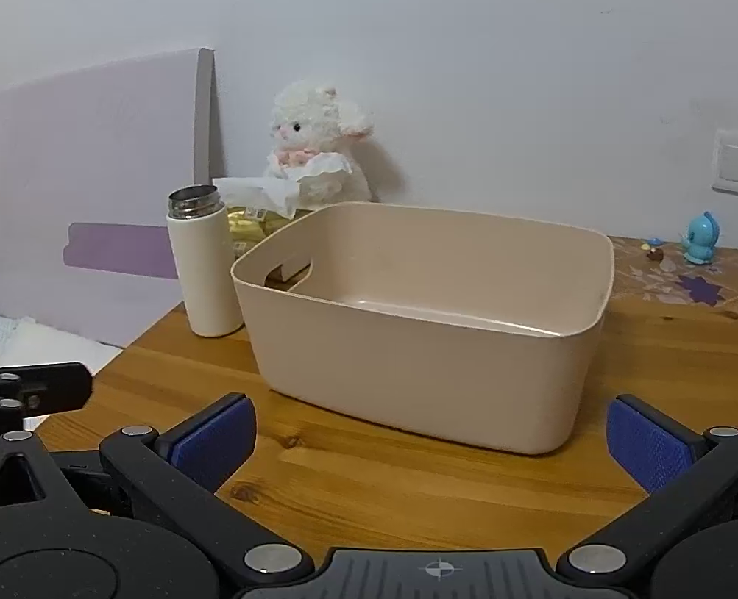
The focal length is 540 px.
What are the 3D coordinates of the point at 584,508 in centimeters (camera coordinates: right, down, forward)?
(14.8, 15.0, 34.9)

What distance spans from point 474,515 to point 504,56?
0.610 m

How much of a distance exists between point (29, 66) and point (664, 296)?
1.316 meters

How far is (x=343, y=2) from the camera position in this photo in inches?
29.06

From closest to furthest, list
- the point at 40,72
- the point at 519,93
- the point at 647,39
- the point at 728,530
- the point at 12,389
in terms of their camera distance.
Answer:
the point at 728,530 → the point at 12,389 → the point at 647,39 → the point at 519,93 → the point at 40,72

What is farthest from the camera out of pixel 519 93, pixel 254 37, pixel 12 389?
pixel 254 37

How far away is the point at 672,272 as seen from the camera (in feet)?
2.114

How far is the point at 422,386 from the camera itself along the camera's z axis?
0.391 meters

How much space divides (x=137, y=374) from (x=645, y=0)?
77.7 cm

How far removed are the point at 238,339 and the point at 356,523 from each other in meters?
0.285

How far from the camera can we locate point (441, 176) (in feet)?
2.688

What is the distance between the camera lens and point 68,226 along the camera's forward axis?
101.0 centimetres

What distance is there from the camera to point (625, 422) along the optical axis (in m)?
0.116

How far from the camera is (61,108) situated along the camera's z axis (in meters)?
0.936

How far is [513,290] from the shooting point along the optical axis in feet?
1.780

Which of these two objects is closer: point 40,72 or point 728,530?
point 728,530

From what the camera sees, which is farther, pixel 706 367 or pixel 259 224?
pixel 259 224

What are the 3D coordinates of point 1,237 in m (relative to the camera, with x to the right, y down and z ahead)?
(-0.901, -0.136, 1.117)

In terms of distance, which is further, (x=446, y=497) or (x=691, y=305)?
(x=691, y=305)

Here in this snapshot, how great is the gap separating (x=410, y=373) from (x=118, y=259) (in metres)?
0.793

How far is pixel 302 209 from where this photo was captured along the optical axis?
738 mm

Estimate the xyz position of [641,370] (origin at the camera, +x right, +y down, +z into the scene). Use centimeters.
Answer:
(25.8, 7.0, 47.8)

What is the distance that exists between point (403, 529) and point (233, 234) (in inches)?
19.29
